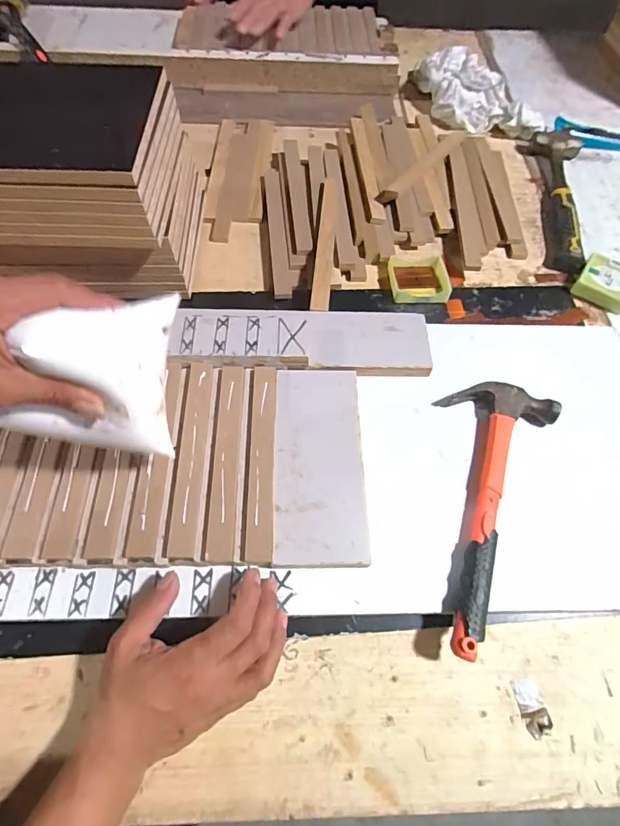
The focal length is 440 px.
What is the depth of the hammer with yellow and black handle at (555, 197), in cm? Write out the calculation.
Opposite edges: (553, 131), (558, 272)
True size: about 20.4 cm
Size in the image = sqrt((558 - 553)^2 + (272 - 131)^2) = 141 px
Distance from the camera = focal length * true size / size in the image = 440 * 20.4 / 141 = 63.7 cm
